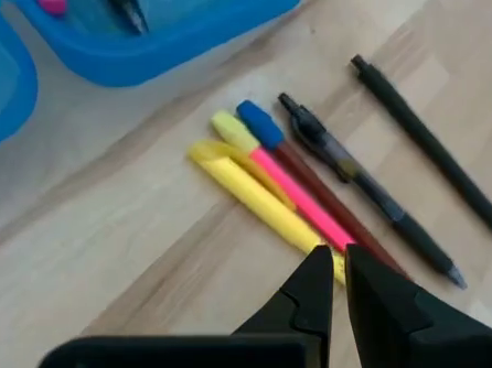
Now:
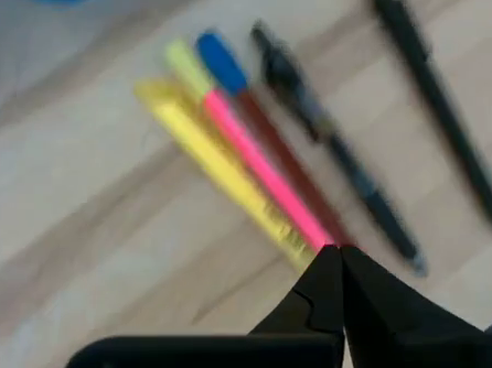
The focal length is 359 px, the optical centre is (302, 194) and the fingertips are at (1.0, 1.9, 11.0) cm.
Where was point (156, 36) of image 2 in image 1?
[199, 111]
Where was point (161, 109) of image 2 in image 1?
[215, 166]
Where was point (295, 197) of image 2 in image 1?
[338, 229]
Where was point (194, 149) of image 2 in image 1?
[247, 196]
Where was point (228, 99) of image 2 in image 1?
[269, 153]
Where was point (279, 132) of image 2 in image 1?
[316, 176]
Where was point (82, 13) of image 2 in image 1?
[134, 96]
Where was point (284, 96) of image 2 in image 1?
[311, 148]
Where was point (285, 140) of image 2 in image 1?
[320, 183]
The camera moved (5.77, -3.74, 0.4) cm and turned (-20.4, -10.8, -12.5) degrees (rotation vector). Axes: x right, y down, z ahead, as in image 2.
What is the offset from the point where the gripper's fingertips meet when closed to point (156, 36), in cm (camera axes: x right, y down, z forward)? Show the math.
Same point in image 1: (199, 111)
Lens distortion: small
Without the rotation = (199, 111) rotated by (20.4, 10.8, 12.5) degrees = (296, -53)
Parallax in x = 296 - 156 = 140 px
Pixels from centre = 296 - 302 = -6 px
Depth = (focal length * move right - pixels from centre * move ahead) / parallax = (359 * 5.77 - (-6) * 0.4) / 140 = (2071.43 - (-2.4)) / 140 = 2073.83 / 140 = 14.8 cm
Right of the camera = (x - centre x) * depth / focal length = (156 - 302) * 14.8 / 359 = -6.0 cm
Down from the camera = (y - centre y) * depth / focal length = (36 - 194) * 14.8 / 359 = -6.5 cm
Offset = (right, down, depth) - fingertips = (-6.0, -6.5, 14.8) - (1.0, 1.9, 11.0) = (-7.0, -8.4, 3.8) cm
Between the fingers? no
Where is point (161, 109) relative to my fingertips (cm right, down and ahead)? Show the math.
Same point in image 1: (215, 166)
Lens distortion: small
Without the rotation = (215, 166) rotated by (20.4, 10.8, 12.5) degrees = (303, 18)
Parallax in x = 303 - 161 = 142 px
Pixels from centre = 303 - 302 = 1 px
Depth = (focal length * move right - pixels from centre * move ahead) / parallax = (359 * 5.77 - 1 * 0.4) / 142 = (2071.43 - 0.4) / 142 = 2071.03 / 142 = 14.6 cm
Right of the camera = (x - centre x) * depth / focal length = (161 - 302) * 14.6 / 359 = -5.7 cm
Down from the camera = (y - centre y) * depth / focal length = (109 - 194) * 14.6 / 359 = -3.5 cm
Offset = (right, down, depth) - fingertips = (-5.7, -3.5, 14.6) - (1.0, 1.9, 11.0) = (-6.7, -5.4, 3.6) cm
Between the fingers? no
